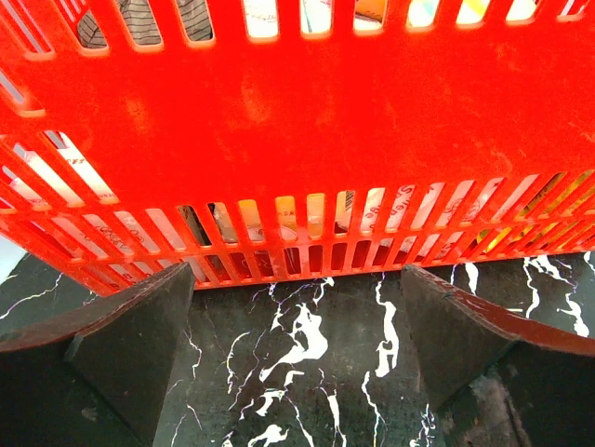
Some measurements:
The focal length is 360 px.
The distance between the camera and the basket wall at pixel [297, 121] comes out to 13.6 centimeters.
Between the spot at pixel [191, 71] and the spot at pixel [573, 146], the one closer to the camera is the spot at pixel [191, 71].
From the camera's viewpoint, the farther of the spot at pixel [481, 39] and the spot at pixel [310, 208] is the spot at pixel [310, 208].
